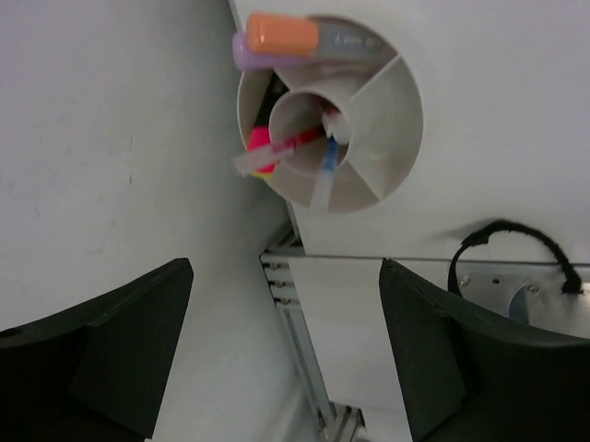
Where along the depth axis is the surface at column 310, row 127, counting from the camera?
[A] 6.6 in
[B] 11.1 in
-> [B]
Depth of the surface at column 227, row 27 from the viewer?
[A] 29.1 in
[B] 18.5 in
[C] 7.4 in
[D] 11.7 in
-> [B]
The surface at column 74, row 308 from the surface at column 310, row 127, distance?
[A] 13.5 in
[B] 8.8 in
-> [B]
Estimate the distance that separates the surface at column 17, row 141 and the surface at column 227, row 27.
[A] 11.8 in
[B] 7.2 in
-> [A]
